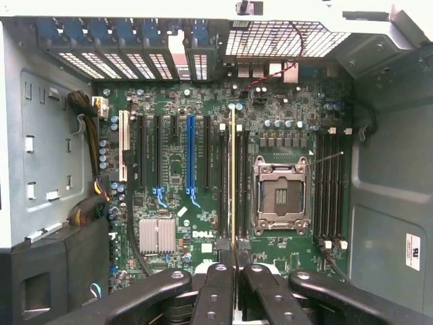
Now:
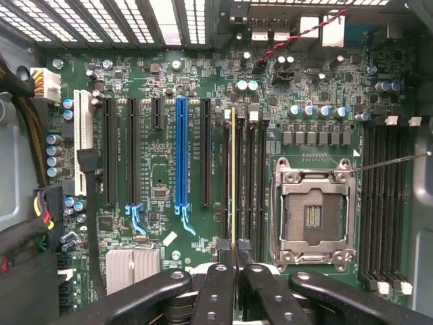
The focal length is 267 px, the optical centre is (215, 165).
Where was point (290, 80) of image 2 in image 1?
[264, 103]
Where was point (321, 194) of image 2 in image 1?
[286, 181]
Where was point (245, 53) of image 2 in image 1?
[234, 85]
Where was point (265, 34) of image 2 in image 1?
[247, 73]
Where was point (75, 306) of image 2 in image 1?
[116, 258]
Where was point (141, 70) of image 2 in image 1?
[163, 96]
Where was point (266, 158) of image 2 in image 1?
[249, 156]
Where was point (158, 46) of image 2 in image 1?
[175, 80]
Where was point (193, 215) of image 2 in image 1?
[198, 195]
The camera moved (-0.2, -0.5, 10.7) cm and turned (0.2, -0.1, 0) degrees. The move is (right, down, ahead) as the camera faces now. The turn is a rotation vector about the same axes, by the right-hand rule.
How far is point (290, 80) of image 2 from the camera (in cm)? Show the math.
Match in image 1: (264, 103)
Lens distortion: small
With the camera's turn undone = (264, 103) rotated by (-0.2, 0.1, 0) degrees = (264, 104)
Disparity in x = 264 − 290 = -26 px
Pixels from centre = 264 − 215 = 49 px
Depth = (focal length × move right − pixels from centre × move ahead) ÷ disparity = (267 × (-0.2) − 49 × 10.7) ÷ (-26) = (-53.4 − 524.3) ÷ (-26) = -577.7 ÷ (-26) = 22.2 cm
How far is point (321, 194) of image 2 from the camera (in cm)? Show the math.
Match in image 1: (286, 181)
Lens distortion: small
With the camera's turn undone = (286, 181) rotated by (-0.2, 0.1, 0) degrees = (287, 182)
Disparity in x = 287 − 321 = -34 px
Pixels from centre = 287 − 215 = 72 px
Depth = (focal length × move right − pixels from centre × move ahead) ÷ disparity = (267 × (-0.2) − 72 × 10.7) ÷ (-34) = (-53.4 − 770.4) ÷ (-34) = -823.8 ÷ (-34) = 24.2 cm
